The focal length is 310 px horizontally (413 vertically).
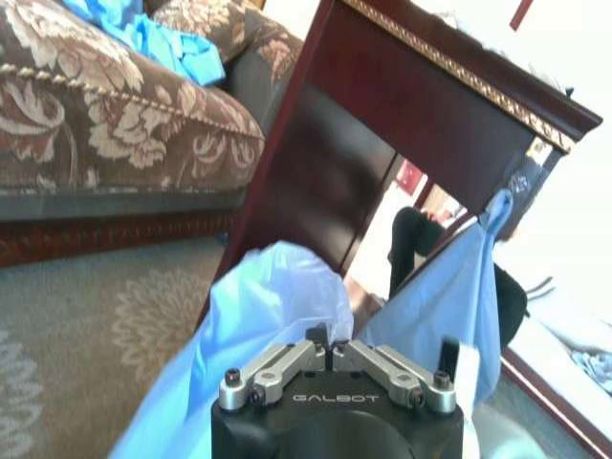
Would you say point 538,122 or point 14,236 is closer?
point 538,122

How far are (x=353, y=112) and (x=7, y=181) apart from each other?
0.630 m

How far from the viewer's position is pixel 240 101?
4.124ft

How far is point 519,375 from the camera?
187.6cm

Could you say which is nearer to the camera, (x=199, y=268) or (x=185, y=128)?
(x=185, y=128)

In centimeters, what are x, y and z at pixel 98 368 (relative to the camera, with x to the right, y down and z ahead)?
(-49.7, 23.8, 72.7)

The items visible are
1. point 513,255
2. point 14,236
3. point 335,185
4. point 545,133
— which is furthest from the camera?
point 513,255

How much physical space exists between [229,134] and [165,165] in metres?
0.250

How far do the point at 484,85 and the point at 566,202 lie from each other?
2.405 m

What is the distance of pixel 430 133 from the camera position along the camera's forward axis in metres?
0.535

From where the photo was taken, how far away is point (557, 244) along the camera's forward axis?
227.4cm

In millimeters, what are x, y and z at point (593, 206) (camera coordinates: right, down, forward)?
(2026, -146, 2208)

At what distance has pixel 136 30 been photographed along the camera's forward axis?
0.933 meters

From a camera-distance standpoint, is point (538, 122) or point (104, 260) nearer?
point (538, 122)

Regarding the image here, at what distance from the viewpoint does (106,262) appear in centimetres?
94.9

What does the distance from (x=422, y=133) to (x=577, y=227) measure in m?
2.431

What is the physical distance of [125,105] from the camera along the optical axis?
68.8cm

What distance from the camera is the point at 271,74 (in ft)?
3.986

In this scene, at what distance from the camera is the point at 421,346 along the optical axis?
1.554 ft

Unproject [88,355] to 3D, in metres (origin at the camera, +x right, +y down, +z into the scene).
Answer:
(-0.526, 0.217, 0.736)

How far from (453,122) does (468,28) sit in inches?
4.46

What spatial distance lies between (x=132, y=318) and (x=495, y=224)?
2.939 feet

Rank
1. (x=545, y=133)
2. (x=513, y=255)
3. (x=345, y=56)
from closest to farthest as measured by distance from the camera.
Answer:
(x=545, y=133) → (x=345, y=56) → (x=513, y=255)
